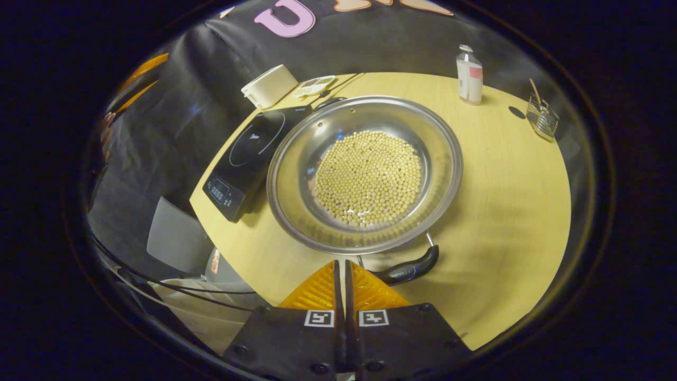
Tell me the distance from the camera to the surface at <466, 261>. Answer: roughly 16.1 cm
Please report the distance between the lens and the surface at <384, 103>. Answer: roughly 23.6 cm
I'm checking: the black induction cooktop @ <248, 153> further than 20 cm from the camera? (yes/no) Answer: yes
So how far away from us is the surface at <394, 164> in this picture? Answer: roughly 25.3 cm
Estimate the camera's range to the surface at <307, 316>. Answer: roughly 6.1 cm
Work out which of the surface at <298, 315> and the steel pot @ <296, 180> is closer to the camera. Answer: the surface at <298, 315>
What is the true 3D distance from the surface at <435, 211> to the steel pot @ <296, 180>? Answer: roughly 21.3 cm
